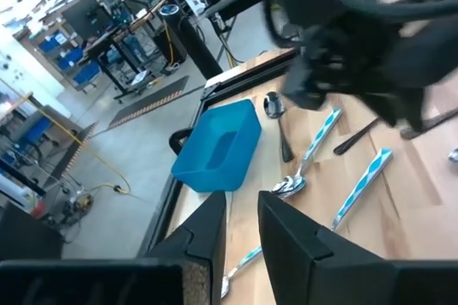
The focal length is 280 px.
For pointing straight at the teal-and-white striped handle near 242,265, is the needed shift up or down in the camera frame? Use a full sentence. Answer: To be aimed dead at the teal-and-white striped handle near 242,265, I should move in my camera view down.
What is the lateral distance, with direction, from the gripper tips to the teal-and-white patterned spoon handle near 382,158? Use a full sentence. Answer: Compared with the fingertips, the teal-and-white patterned spoon handle near 382,158 sits off to the side by 20.6 cm right.
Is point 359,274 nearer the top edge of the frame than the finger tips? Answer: No.
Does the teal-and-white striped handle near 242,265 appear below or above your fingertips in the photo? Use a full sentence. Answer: In the photo, the teal-and-white striped handle near 242,265 is below the fingertips.
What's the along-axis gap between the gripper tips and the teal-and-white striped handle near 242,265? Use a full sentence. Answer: The forward distance from the fingertips along the tool axis to the teal-and-white striped handle near 242,265 is 19.9 cm.
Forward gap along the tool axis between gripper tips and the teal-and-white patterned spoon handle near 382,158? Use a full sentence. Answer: The approach depth from the fingertips to the teal-and-white patterned spoon handle near 382,158 is about 24.1 cm.
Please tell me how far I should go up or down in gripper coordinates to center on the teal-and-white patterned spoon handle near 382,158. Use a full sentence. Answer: The TCP, moving up or down in the gripper frame to center on the teal-and-white patterned spoon handle near 382,158, needs to go 7.3 cm down.
